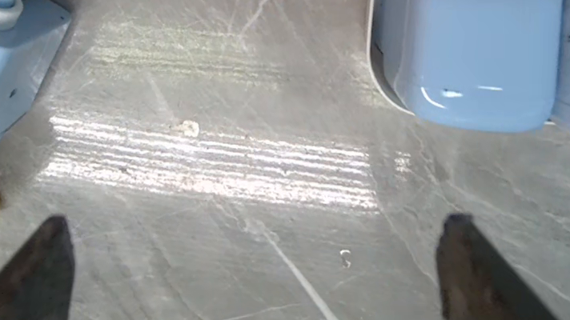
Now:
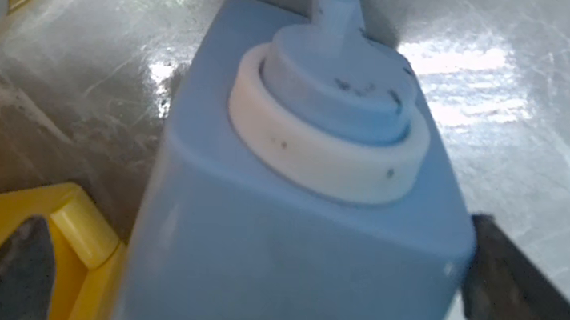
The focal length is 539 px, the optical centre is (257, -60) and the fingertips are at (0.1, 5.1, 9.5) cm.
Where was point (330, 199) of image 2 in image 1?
out of view
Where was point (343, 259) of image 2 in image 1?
out of view
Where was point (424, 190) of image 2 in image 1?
[4, 33]
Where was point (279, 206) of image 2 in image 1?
out of view
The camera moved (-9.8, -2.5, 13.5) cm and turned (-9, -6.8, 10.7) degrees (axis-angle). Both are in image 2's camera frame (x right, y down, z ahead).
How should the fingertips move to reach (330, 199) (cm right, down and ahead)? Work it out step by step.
Same point in image 1: out of view, so can't triangulate
Depth by eye: about 8.2 cm
Right of the camera: about 1.1 cm
Down from the camera: about 3.7 cm
From the fingertips = (right, down, depth) - fingertips = (1.1, 3.7, 8.2) - (0.1, 5.1, 9.5) = (1.0, -1.4, -1.3) cm
Would the fingertips close on that exact spot? no
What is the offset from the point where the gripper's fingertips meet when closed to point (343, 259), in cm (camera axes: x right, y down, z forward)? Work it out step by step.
Same point in image 1: out of view, so can't triangulate
Depth by eye: about 8.1 cm
Right of the camera: about 1.3 cm
Down from the camera: about 4.5 cm
From the fingertips = (right, down, depth) - fingertips = (1.3, 4.5, 8.1) - (0.1, 5.1, 9.5) = (1.2, -0.6, -1.4) cm
Would the fingertips close on that exact spot? maybe
